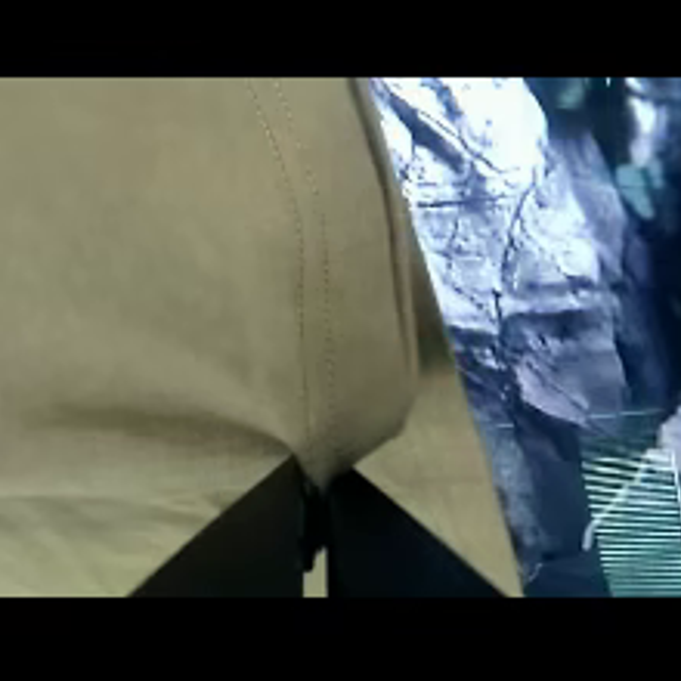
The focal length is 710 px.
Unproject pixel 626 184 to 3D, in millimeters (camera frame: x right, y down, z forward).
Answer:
(68, -37, 176)

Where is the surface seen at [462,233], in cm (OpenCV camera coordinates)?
(3.2, -2.8, 19.1)

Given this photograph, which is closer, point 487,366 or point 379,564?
point 379,564

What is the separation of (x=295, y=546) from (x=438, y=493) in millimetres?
129

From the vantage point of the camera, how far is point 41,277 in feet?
0.671

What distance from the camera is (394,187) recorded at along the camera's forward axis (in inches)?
7.35

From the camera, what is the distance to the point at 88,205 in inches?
7.71

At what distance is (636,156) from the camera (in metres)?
0.172

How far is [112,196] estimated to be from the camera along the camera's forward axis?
194 mm

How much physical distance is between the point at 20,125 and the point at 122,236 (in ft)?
0.125

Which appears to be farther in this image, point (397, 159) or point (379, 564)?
point (397, 159)

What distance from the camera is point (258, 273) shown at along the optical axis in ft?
0.654

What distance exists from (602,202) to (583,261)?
0.63 inches

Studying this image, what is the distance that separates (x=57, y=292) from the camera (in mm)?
206

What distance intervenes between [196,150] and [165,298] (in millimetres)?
43

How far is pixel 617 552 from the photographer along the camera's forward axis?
238mm

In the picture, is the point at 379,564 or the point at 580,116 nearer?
the point at 379,564

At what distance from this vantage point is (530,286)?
195 mm

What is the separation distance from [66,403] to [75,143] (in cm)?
7.9

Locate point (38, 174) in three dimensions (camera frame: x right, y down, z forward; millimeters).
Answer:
(-83, -45, 193)

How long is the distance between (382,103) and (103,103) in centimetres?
7.1
